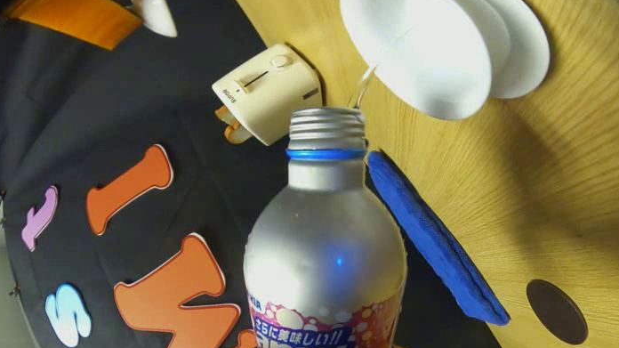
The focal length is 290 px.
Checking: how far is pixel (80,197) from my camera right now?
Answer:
24.1 inches
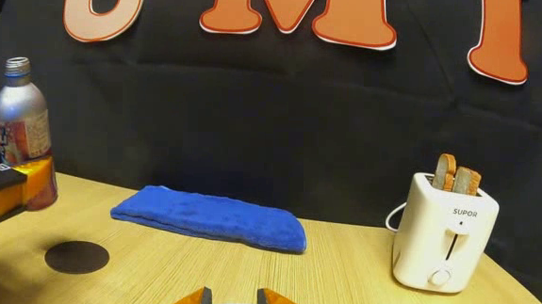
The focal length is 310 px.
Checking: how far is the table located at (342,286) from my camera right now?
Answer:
15.7 inches
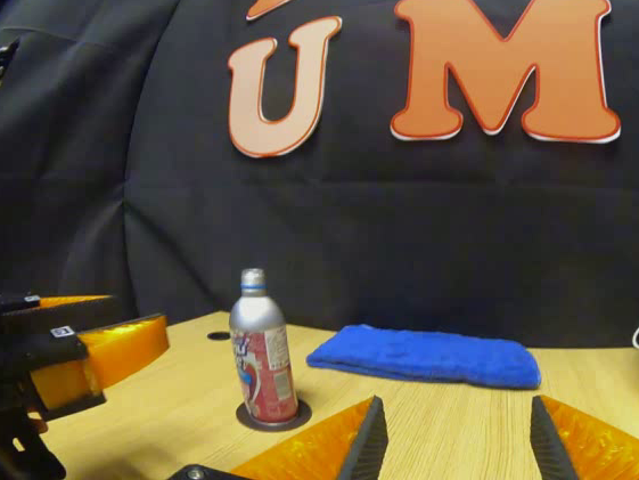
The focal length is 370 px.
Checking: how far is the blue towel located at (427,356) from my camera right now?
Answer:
21.0 inches
